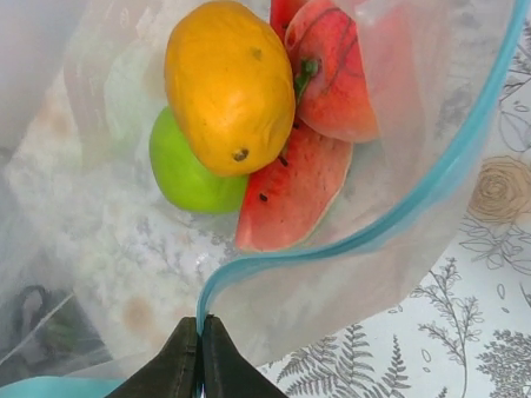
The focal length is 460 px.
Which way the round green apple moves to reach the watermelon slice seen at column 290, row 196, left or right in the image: right.
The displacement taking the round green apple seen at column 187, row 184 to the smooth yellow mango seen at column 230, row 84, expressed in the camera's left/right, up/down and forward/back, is 2.0 centimeters to the right, 3.0 centimeters up and 7.0 centimeters back.
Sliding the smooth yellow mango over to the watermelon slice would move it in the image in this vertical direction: down.
